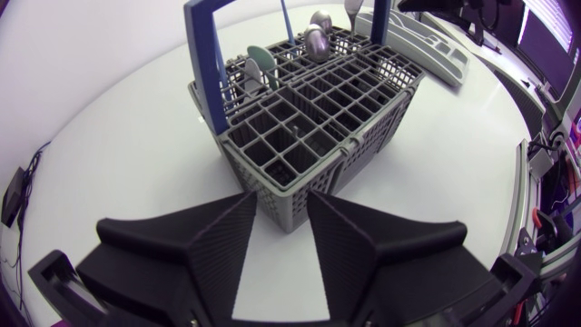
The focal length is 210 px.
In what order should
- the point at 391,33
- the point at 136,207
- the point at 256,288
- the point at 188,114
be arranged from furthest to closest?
the point at 391,33, the point at 188,114, the point at 136,207, the point at 256,288

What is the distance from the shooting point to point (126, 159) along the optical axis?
0.912 feet

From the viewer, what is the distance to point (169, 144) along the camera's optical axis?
0.291m

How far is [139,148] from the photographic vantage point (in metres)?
0.290

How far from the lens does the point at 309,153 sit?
13.0 cm

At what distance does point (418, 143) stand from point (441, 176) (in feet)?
0.214

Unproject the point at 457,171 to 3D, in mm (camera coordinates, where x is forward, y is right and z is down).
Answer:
(235, 275, 36)

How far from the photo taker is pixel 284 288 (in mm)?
174

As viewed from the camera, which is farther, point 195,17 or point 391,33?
point 391,33

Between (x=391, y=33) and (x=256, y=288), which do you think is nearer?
(x=256, y=288)

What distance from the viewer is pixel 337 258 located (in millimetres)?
64

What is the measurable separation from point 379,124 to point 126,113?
1.531ft

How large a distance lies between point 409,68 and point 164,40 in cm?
62.8

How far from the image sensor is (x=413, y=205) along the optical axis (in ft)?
0.703

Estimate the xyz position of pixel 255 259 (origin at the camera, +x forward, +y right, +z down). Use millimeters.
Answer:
(193, -28, 117)

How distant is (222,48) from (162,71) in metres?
0.169

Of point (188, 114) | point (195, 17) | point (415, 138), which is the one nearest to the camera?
point (195, 17)

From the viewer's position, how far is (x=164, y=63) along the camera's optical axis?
46.2 cm

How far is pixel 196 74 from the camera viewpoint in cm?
10.7

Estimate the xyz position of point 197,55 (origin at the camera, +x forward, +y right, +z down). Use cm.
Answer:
(9.2, -4.4, -4.8)

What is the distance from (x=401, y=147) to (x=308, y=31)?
8.26 inches

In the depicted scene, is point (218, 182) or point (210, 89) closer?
point (210, 89)

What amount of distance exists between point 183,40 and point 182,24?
0.173ft
